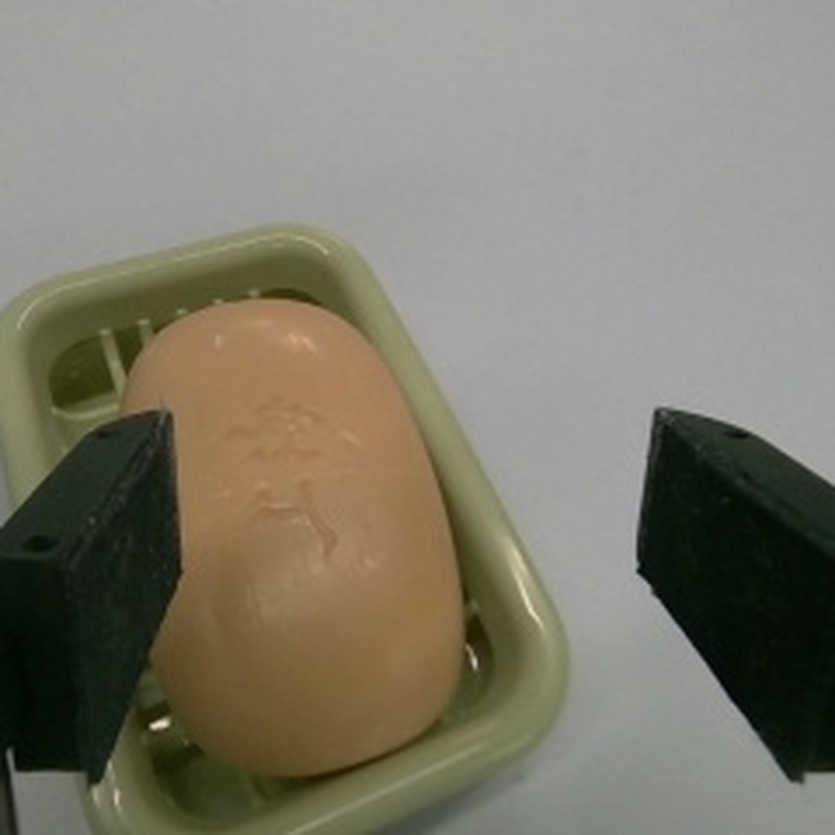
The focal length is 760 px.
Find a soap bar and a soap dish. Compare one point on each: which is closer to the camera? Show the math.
Soap bar: at (307, 652), depth ≈ 11.9 cm
Soap dish: at (71, 332), depth ≈ 16.6 cm
Depths: 11.9 < 16.6
Closer to the camera: soap bar
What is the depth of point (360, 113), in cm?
24.6
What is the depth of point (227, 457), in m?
0.13
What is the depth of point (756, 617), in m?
0.07
